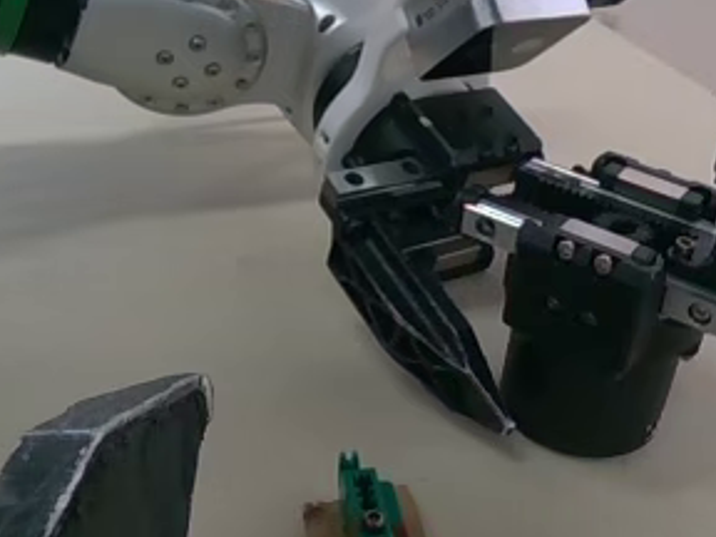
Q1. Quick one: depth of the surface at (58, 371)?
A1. 0.277 m.

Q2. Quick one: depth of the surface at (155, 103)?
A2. 0.338 m.

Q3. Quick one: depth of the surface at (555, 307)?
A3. 0.232 m.

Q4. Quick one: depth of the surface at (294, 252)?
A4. 0.333 m.

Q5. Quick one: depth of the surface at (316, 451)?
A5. 0.255 m.

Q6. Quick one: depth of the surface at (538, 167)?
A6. 0.247 m.

